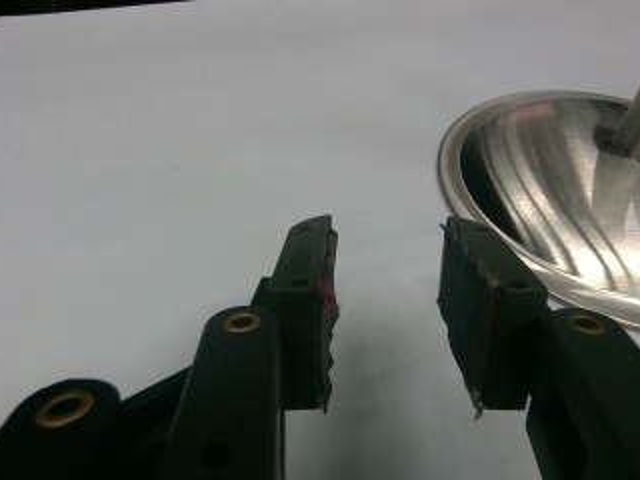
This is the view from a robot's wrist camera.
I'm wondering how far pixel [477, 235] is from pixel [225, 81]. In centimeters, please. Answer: 19.9 cm.
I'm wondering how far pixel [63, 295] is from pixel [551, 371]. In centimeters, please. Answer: 14.9 cm.
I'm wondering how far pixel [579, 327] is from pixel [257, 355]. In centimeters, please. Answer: 5.1 cm.
